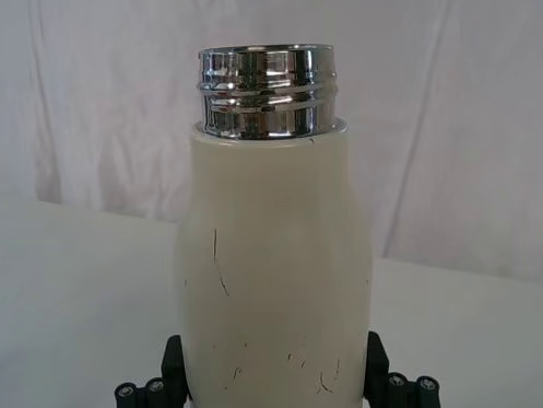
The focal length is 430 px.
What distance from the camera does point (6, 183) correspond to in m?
0.73

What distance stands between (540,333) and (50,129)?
2.220 ft

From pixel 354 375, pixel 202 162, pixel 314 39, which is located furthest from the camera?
pixel 314 39

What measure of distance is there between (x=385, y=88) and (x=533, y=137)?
0.15 meters

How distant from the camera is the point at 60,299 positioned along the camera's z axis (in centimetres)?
39.7

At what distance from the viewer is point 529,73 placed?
0.42 m

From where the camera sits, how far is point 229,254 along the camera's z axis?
0.385ft

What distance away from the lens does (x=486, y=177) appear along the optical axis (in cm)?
46.2

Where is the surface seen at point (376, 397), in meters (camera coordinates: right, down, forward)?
(0.036, 0.067, 0.149)

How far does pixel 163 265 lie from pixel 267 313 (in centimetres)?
36.1

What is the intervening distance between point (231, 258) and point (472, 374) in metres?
0.27

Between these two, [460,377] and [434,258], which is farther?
[434,258]

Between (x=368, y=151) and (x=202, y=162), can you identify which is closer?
(x=202, y=162)

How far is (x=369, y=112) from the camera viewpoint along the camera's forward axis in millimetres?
480

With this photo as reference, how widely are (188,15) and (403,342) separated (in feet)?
1.43

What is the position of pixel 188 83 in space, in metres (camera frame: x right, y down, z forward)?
(-0.107, -0.155, 0.551)

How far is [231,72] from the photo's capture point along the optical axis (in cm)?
11.1

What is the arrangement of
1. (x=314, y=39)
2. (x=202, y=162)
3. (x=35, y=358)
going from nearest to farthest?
(x=202, y=162), (x=35, y=358), (x=314, y=39)

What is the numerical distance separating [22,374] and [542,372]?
0.38 metres

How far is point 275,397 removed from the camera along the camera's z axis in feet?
0.43

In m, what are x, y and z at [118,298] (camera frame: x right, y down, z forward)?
(-0.145, 0.089, 0.400)

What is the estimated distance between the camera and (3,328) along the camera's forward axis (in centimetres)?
35.4
